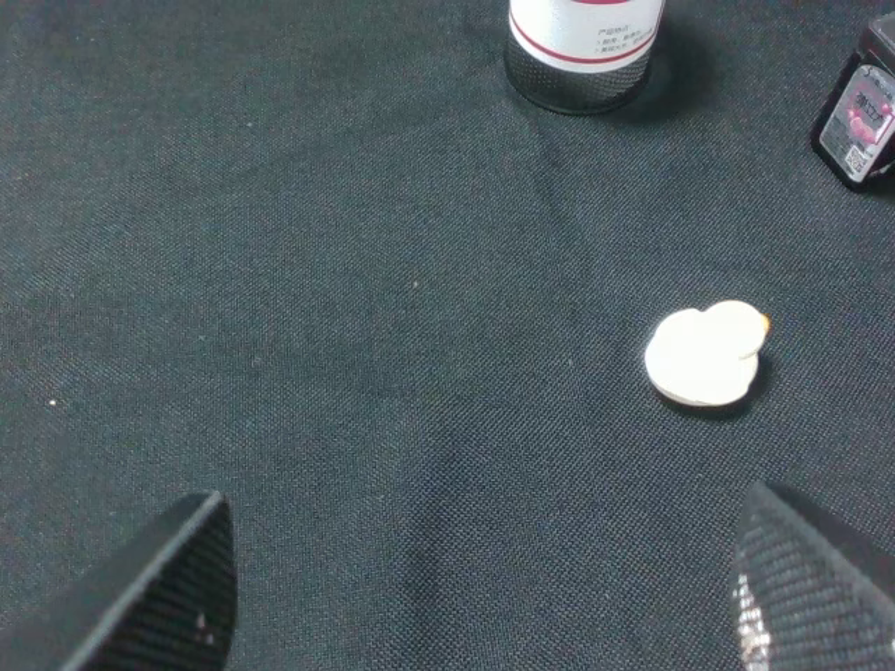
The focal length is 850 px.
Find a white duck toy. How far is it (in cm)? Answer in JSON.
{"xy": [701, 352], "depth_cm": 35.6}
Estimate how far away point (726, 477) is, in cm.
36.0
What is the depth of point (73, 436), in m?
0.37
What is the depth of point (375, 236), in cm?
42.2
